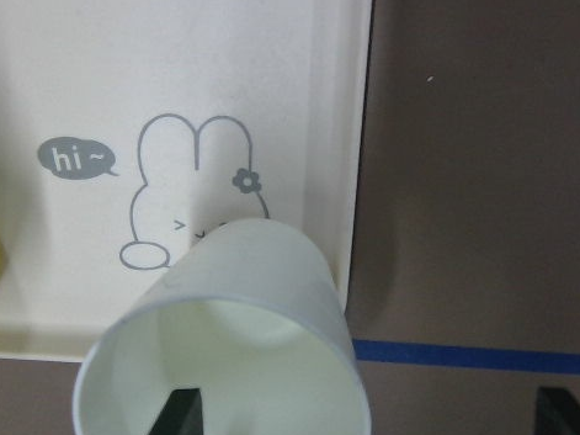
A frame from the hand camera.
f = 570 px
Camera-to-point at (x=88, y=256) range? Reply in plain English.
In camera coordinates, the point at (x=88, y=256) has a depth of 230 millimetres.

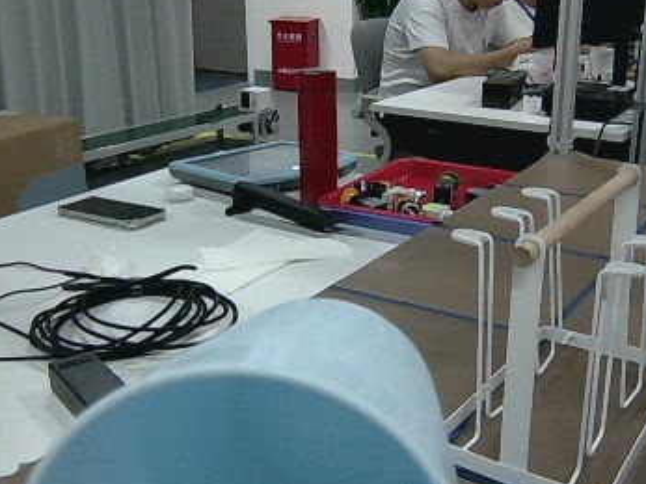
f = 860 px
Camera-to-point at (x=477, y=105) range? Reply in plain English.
In camera coordinates, the point at (x=477, y=105) has a depth of 2285 millimetres.

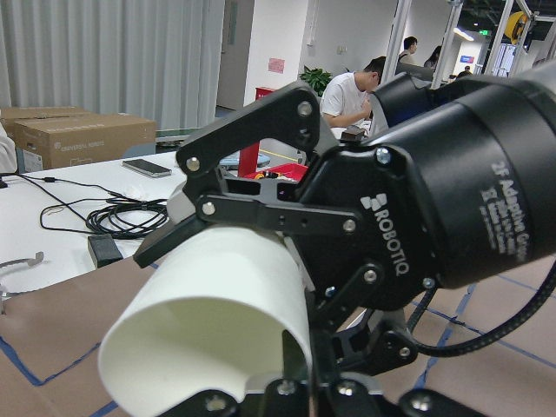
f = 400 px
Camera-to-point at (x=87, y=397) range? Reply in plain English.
In camera coordinates, the point at (x=87, y=397) has a depth of 415 millimetres.

